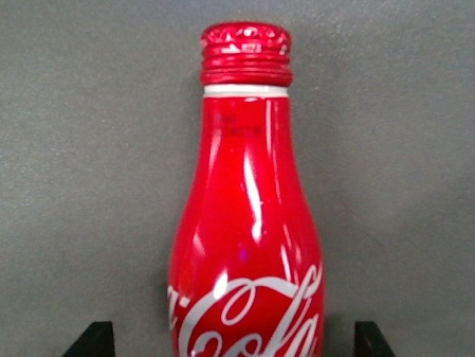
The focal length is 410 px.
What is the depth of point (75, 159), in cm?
15.6
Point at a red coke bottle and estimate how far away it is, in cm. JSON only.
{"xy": [244, 275], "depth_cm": 11.5}
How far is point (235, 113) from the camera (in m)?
0.119
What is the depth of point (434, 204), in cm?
16.1
